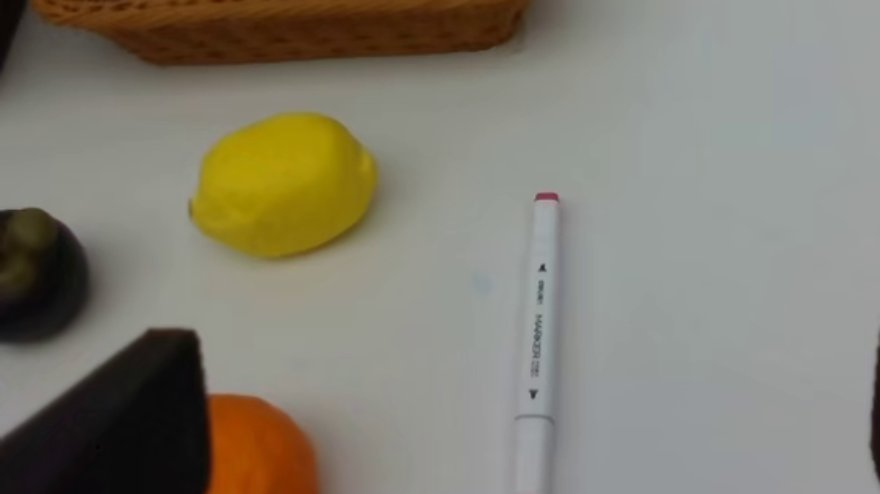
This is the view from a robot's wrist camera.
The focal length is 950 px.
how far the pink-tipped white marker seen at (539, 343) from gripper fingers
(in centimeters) Close to 29.9cm.
